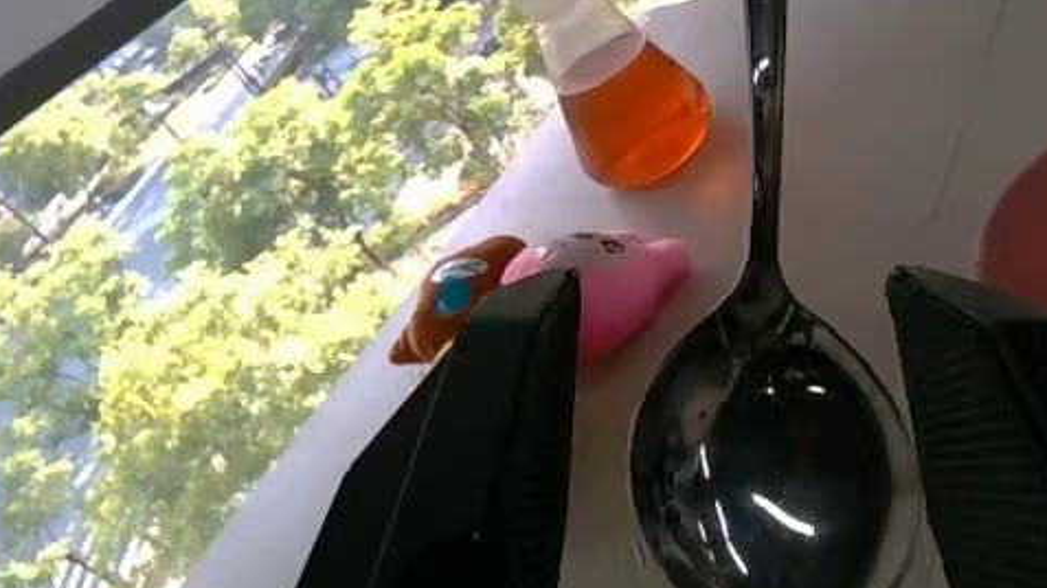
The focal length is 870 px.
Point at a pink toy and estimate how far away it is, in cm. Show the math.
Position in the image: (628, 275)
Edge pixels: (565, 237), (653, 317)
Size in pixels = sqrt((653 - 565)^2 + (317 - 237)^2) = 119 px
True size ≈ 5.9 cm
Depth = focal length * true size / size in pixels = 870 * 5.9 / 119 = 43.1 cm
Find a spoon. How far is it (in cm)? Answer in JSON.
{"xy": [773, 488], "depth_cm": 10.4}
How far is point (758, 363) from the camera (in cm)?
11.1
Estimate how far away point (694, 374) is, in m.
0.11
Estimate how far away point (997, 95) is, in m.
0.43
